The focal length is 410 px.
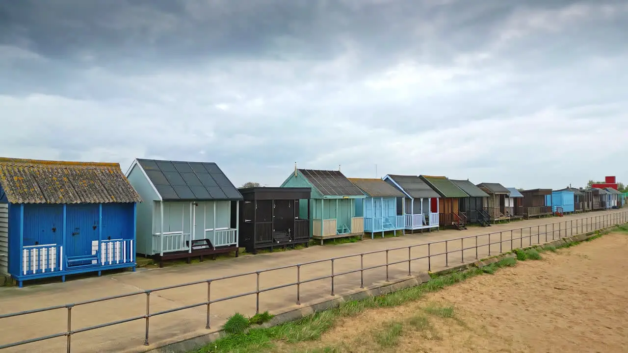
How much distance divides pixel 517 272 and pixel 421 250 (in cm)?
439

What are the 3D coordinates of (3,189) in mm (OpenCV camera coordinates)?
(-9526, 399, 12438)

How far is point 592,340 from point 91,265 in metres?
14.4

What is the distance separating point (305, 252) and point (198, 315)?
33.1 ft

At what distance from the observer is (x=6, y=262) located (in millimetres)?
12531

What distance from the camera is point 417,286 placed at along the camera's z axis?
12.9 metres

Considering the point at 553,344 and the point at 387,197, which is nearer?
the point at 553,344

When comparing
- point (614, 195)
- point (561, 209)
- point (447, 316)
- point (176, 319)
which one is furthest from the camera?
point (614, 195)

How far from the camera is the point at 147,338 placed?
23.8 ft

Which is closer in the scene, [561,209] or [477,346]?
[477,346]

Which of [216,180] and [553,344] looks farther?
[216,180]

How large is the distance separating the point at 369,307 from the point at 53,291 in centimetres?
873

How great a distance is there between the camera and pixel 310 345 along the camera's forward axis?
809cm

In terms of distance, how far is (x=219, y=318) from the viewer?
884cm

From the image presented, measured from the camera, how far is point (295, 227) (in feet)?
66.0

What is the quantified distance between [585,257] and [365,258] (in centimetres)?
1226

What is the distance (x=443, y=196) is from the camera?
3011 centimetres

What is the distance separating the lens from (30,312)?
19.0 ft

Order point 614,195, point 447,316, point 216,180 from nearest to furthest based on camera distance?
point 447,316
point 216,180
point 614,195

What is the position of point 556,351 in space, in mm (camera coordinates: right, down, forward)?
(5238, 3795, 8766)

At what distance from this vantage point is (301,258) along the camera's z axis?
17078mm

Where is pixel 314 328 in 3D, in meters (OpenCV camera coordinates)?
(0.02, 3.30, 8.81)

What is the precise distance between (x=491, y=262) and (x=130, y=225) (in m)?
14.6
